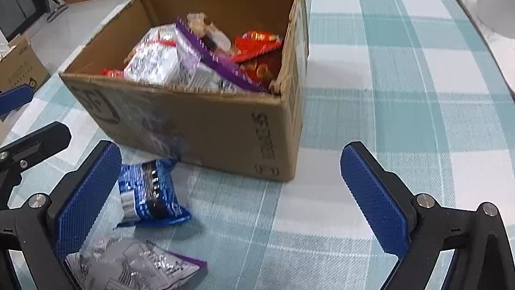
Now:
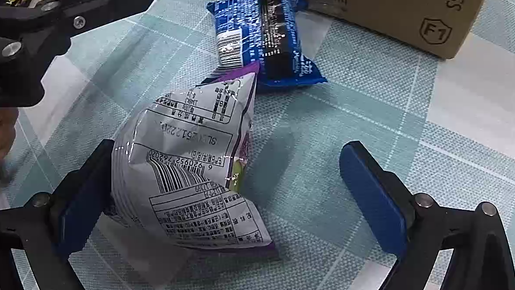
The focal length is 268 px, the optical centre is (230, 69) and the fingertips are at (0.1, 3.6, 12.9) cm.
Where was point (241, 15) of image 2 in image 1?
[133, 181]
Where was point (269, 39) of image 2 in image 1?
[151, 197]
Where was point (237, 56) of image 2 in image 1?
[133, 209]
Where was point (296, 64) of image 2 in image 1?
[171, 210]
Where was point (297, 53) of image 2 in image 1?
[169, 204]
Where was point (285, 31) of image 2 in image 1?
[159, 192]
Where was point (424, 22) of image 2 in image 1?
[256, 167]
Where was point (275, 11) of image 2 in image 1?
[153, 177]
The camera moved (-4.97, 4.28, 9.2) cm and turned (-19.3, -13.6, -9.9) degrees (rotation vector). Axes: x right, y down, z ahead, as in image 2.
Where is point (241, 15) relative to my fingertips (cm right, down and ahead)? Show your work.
Match in image 1: (133, 181)
Lens distortion: too large to triangulate
Estimated depth: about 16.5 cm
Right of the camera = (x - centre x) * depth / focal length = (241 - 230) * 16.5 / 268 = 0.7 cm
Down from the camera = (y - centre y) * depth / focal length = (15 - 69) * 16.5 / 268 = -3.3 cm
From the fingertips = (right, down, depth) - fingertips = (0.7, -3.3, 16.5) - (0.1, 3.6, 12.9) = (0.6, -6.9, 3.6) cm
Between the fingers? no
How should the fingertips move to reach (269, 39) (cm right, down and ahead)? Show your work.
Match in image 1: (151, 197)
Lens distortion: too large to triangulate
Estimated depth: about 15.0 cm
Right of the camera = (x - centre x) * depth / focal length = (269 - 230) * 15.0 / 268 = 2.2 cm
Down from the camera = (y - centre y) * depth / focal length = (39 - 69) * 15.0 / 268 = -1.7 cm
From the fingertips = (right, down, depth) - fingertips = (2.2, -1.7, 15.0) - (0.1, 3.6, 12.9) = (2.1, -5.3, 2.1) cm
Between the fingers? no
